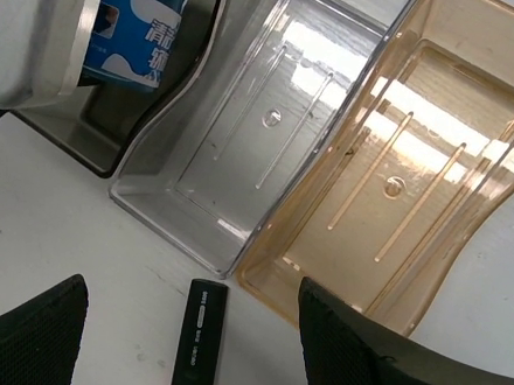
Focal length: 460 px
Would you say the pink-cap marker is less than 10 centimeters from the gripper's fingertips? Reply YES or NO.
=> NO
